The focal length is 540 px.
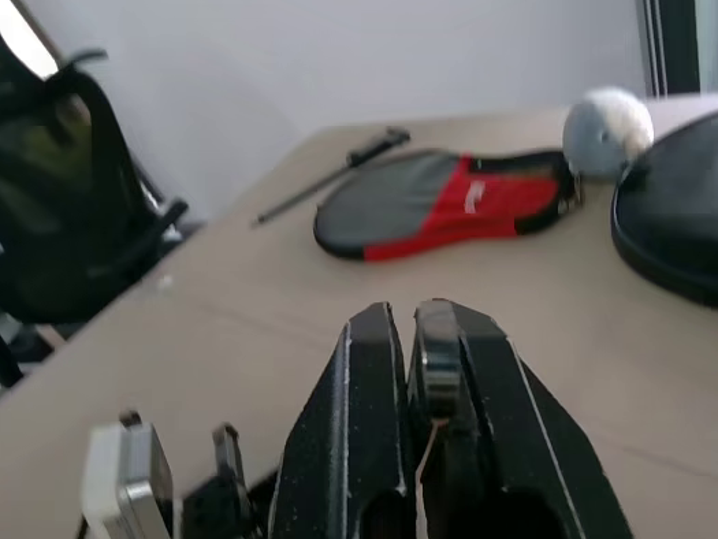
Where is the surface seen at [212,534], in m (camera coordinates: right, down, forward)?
(-0.062, 0.112, 0.224)

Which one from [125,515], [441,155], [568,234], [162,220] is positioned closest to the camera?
[125,515]

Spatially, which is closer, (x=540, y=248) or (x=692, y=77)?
(x=540, y=248)

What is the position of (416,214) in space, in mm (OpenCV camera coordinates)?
(52, -51, 500)

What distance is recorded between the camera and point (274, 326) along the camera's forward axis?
1.606ft

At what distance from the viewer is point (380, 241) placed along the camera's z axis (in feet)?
1.607

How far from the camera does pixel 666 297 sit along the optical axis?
33.3 cm

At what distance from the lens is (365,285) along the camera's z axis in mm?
480

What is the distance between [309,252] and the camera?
0.569m

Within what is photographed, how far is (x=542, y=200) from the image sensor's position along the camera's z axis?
0.426 m

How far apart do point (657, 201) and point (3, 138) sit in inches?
42.83

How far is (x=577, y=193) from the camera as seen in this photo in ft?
1.414

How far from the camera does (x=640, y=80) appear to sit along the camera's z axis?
70.3 cm

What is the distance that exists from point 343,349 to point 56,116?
111.3 centimetres

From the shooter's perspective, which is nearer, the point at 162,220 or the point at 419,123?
the point at 419,123

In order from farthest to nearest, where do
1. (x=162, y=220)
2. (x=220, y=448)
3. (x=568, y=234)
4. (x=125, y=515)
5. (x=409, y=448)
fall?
(x=162, y=220) → (x=568, y=234) → (x=220, y=448) → (x=125, y=515) → (x=409, y=448)

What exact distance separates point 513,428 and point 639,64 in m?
0.773

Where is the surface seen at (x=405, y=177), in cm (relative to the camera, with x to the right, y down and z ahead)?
(4.8, -9.7, 56.7)

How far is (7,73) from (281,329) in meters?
0.836

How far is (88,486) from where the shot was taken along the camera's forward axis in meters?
0.213

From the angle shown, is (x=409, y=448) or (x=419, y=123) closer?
(x=409, y=448)

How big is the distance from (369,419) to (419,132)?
0.654m

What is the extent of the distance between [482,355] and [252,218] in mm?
659
